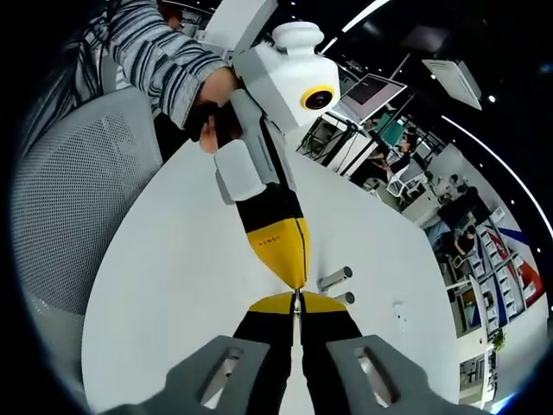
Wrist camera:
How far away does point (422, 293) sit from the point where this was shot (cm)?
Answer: ~45 cm
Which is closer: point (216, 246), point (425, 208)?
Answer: point (216, 246)
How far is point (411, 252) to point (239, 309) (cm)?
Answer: ~66 cm
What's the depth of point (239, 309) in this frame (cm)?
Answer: ~20 cm
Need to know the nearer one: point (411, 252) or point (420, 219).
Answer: point (411, 252)
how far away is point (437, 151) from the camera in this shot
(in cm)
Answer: ~408 cm
